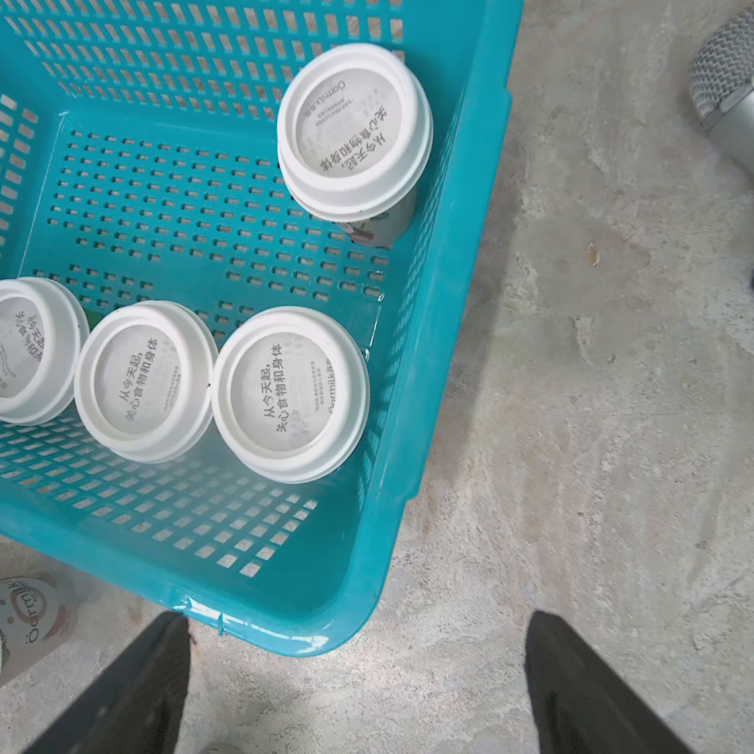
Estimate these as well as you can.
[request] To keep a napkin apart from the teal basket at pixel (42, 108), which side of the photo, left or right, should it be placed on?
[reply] right
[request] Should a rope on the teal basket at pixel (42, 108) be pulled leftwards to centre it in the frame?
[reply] no
